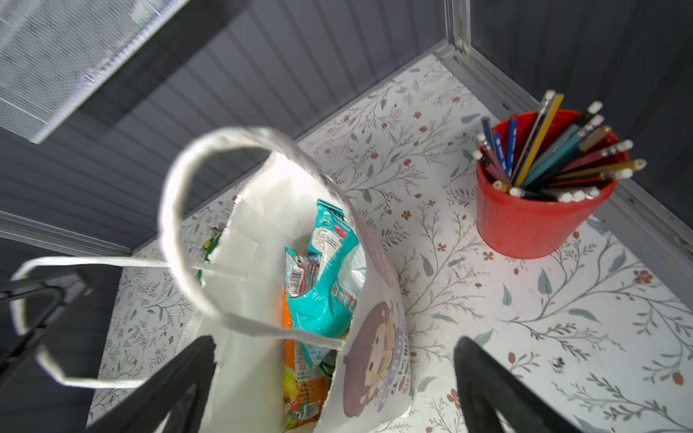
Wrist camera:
Taking the red pencil cup located at (525, 221) as reference, the teal snack packet located at (326, 296) appears on the left side in the photo.
In image terms, the vertical direction the teal snack packet located at (326, 296) must move to reach the red pencil cup located at (525, 221) is up.
